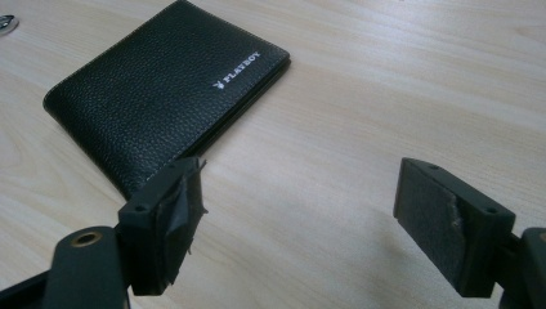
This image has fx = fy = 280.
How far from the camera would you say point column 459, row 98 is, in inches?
Looks like 5.5 in.
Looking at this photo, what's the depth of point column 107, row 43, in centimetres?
Close to 20.7 cm.
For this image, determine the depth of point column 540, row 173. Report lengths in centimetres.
Close to 11.8 cm.
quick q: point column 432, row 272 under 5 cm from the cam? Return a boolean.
False
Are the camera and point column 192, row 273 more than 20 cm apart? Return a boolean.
False
